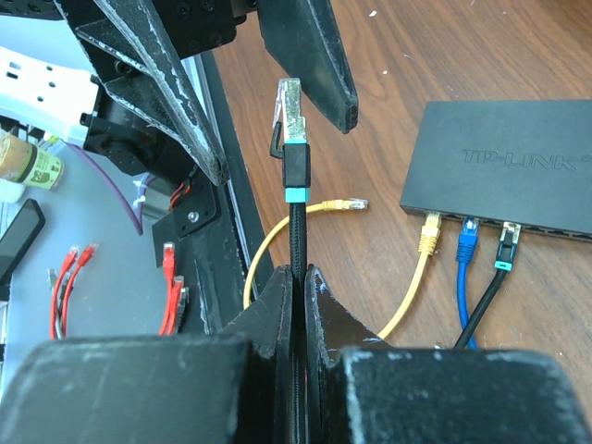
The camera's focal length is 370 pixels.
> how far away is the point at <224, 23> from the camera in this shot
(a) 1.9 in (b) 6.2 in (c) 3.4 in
b
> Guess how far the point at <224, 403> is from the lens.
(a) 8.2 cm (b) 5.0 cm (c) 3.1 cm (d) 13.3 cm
c
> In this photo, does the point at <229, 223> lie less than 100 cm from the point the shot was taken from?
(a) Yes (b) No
a
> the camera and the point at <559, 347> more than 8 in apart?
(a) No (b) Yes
b
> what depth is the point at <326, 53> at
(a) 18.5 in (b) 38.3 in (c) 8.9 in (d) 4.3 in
d
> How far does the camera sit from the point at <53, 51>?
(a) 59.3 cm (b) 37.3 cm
a
